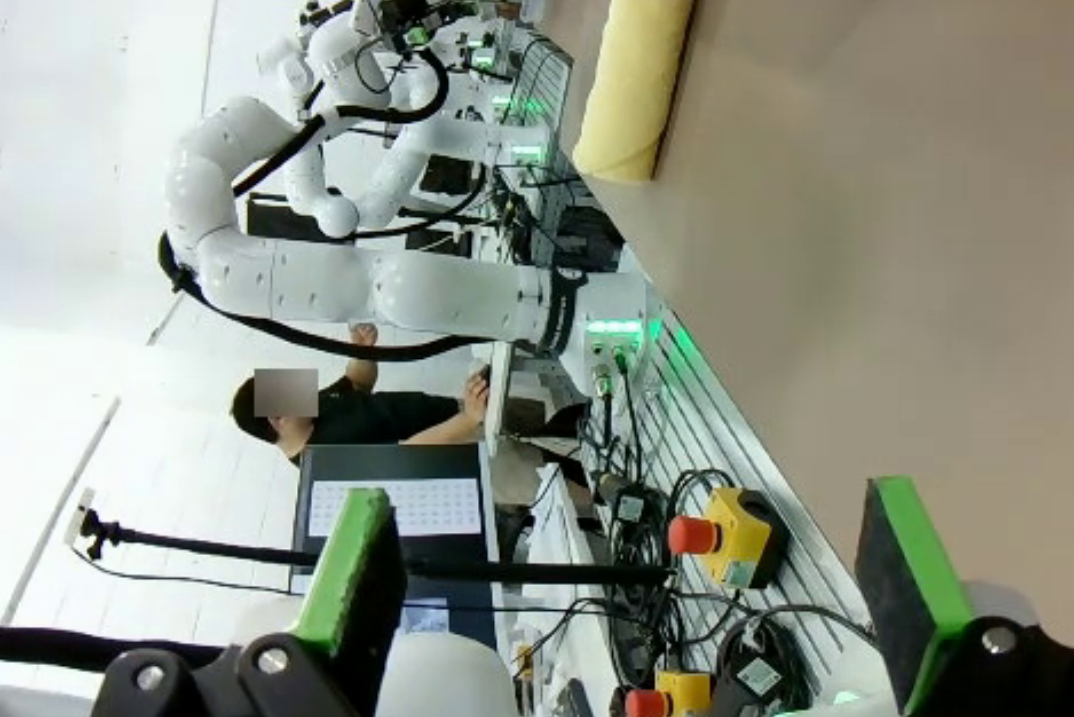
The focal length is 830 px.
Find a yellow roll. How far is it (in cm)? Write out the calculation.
Location: (635, 72)
Edges: (597, 61), (675, 80)
Apparent size = sqrt((675 - 597)^2 + (80 - 61)^2) = 80 px
Real size: about 7.7 cm
Distance from the camera = focal length * real size / apparent size = 830 * 7.7 / 80 = 79.9 cm
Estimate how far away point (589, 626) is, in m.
1.186
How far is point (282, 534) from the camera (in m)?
3.346
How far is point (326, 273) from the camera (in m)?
1.063
